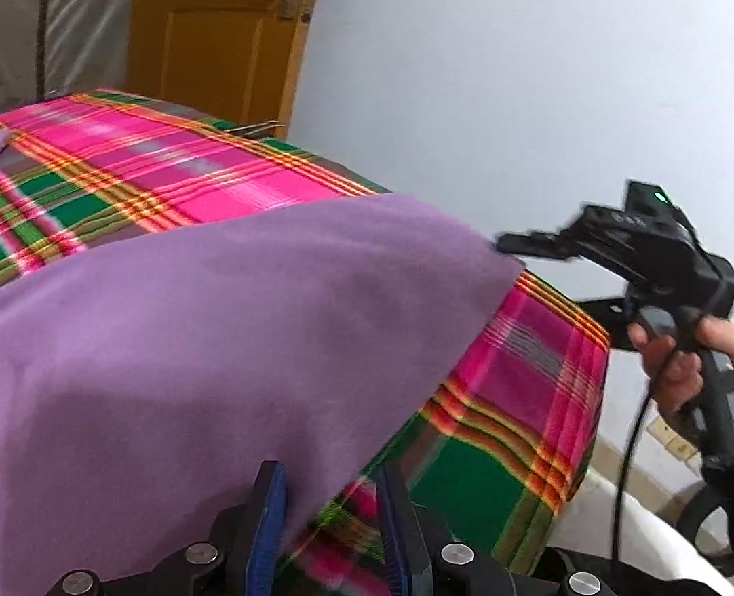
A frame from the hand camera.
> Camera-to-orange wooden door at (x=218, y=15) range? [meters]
0.945 meters
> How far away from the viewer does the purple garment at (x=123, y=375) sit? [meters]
0.131 meters
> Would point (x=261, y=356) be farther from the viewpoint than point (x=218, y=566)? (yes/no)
yes
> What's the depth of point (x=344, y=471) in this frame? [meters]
0.130 meters
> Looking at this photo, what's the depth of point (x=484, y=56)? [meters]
0.863 meters
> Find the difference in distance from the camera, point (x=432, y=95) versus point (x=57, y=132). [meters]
0.646 meters
